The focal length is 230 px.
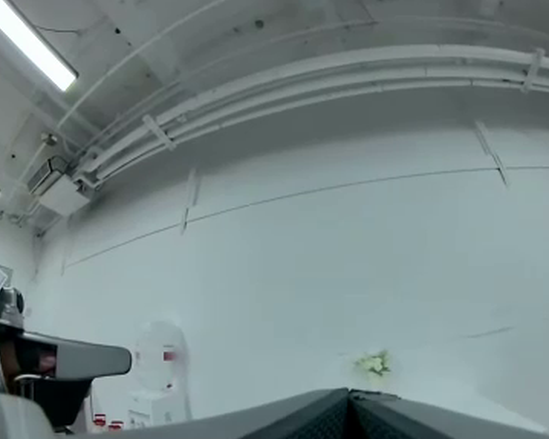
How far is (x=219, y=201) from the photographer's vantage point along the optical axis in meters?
2.132

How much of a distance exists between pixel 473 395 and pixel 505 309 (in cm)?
53.8

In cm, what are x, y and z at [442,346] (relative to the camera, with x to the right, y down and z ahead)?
(87.1, 65.6, 87.5)

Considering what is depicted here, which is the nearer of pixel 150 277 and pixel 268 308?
pixel 268 308

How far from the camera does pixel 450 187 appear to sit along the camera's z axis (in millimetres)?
1326

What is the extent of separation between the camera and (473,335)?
32.41 inches

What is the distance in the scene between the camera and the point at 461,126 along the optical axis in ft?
5.158

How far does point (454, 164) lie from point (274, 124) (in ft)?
5.692

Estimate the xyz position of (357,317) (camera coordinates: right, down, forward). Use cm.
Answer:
(45.2, 55.0, 116.5)

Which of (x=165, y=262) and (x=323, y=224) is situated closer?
(x=323, y=224)

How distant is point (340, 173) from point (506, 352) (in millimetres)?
1659

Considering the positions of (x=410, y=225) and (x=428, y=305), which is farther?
(x=410, y=225)

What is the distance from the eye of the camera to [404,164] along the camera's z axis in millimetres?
1572

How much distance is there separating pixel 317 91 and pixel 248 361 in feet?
6.502

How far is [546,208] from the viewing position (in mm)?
933

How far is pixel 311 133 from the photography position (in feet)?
6.990

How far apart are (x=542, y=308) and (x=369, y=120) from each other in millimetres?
2006

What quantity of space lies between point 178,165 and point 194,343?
6.473 ft

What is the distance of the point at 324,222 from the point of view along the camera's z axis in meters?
1.577

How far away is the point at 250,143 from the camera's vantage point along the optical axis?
7.904 ft

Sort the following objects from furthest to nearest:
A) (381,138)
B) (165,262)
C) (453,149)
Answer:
(165,262) → (381,138) → (453,149)

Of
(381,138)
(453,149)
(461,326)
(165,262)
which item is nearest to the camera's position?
(461,326)

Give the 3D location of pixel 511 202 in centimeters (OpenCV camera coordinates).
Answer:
(157.3, -22.2, 107.7)
